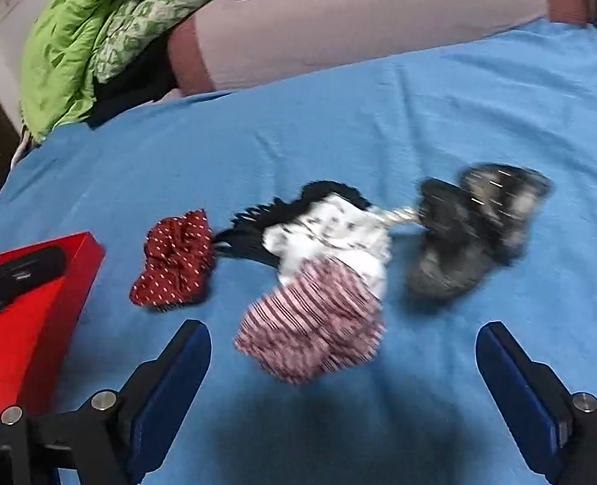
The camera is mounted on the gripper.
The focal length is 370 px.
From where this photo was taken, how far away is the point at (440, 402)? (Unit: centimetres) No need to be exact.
18 centimetres
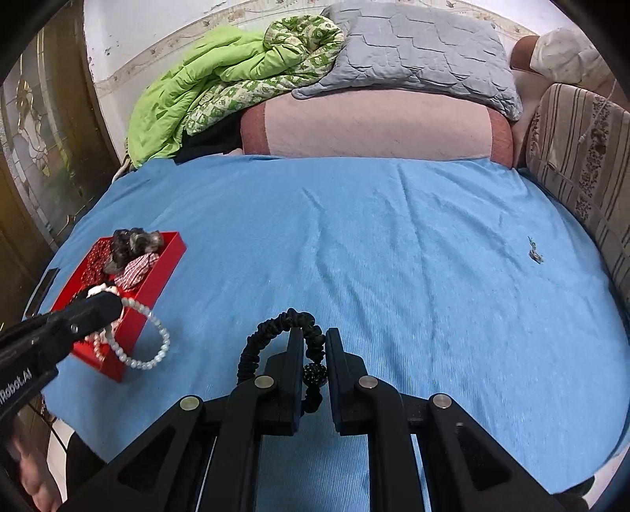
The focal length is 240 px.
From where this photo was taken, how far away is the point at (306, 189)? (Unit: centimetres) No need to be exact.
44 centimetres
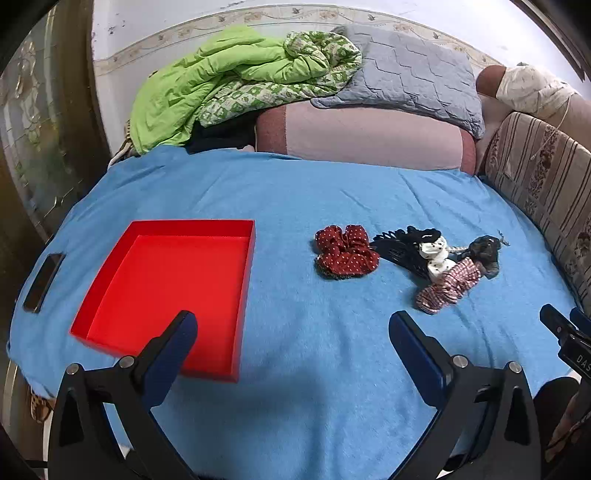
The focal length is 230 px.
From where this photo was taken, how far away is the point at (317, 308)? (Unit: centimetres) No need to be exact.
27 centimetres
